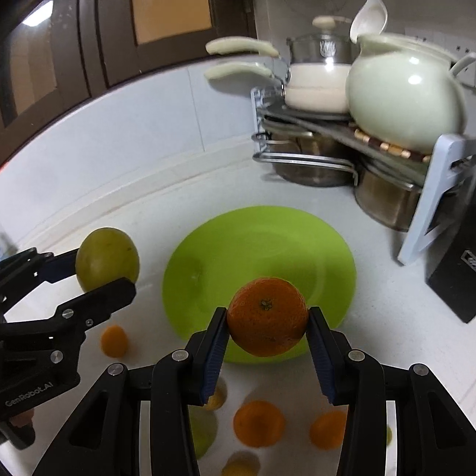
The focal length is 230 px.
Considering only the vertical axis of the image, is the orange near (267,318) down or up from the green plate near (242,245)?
down
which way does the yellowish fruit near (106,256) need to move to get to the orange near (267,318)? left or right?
right
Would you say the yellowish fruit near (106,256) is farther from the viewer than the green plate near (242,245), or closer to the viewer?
closer
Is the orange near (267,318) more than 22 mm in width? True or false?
true
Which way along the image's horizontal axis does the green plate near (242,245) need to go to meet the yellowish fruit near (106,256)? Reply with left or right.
left
